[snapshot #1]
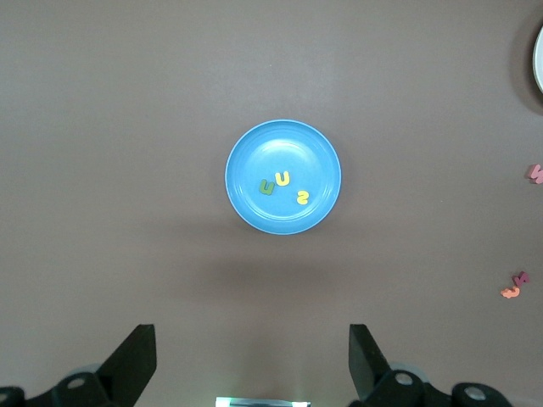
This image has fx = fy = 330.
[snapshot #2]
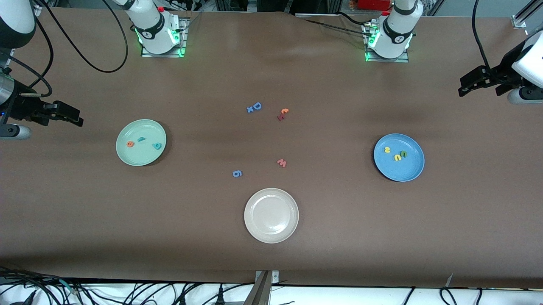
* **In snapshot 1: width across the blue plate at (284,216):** 20 cm
